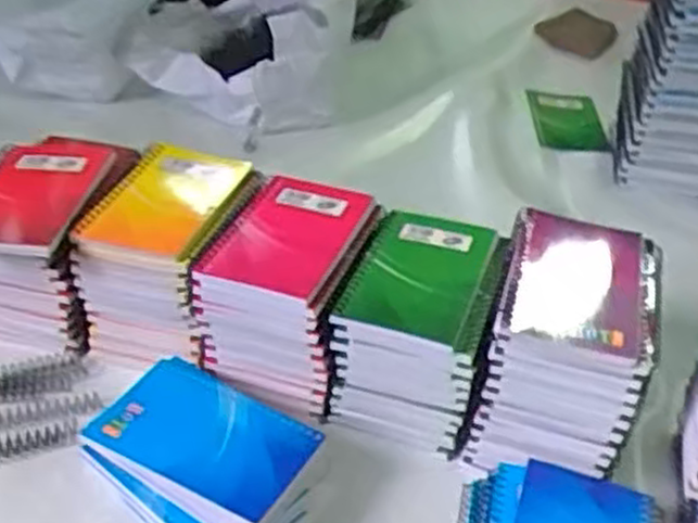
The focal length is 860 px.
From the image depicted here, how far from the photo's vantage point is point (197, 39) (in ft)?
3.128

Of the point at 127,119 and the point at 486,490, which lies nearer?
the point at 486,490

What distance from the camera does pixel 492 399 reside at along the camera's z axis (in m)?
0.540

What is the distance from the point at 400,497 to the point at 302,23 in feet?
1.591

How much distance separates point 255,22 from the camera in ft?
3.153

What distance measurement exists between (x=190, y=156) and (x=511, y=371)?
0.300m

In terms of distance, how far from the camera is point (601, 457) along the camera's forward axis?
0.536m

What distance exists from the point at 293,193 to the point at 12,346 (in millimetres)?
241

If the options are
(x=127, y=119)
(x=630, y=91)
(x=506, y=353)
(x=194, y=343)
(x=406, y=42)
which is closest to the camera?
(x=506, y=353)

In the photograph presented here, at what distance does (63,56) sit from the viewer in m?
0.881

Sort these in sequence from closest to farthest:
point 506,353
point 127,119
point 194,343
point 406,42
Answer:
1. point 506,353
2. point 194,343
3. point 127,119
4. point 406,42

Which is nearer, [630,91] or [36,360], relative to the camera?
[36,360]

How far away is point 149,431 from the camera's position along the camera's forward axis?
54.1 cm

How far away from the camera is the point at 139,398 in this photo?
0.554 metres

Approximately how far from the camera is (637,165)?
2.770 feet

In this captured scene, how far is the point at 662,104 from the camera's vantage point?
79.3 cm

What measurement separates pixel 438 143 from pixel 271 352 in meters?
0.363

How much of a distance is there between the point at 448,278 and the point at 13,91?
578mm

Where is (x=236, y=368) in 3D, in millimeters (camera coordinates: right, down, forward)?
(-78, 74, 600)

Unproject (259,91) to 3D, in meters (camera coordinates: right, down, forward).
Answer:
(-0.090, -0.172, 0.876)

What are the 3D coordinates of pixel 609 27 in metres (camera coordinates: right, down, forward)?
(0.362, -0.325, 1.194)

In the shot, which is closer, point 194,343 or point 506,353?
point 506,353

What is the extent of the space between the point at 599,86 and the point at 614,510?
65.4 centimetres
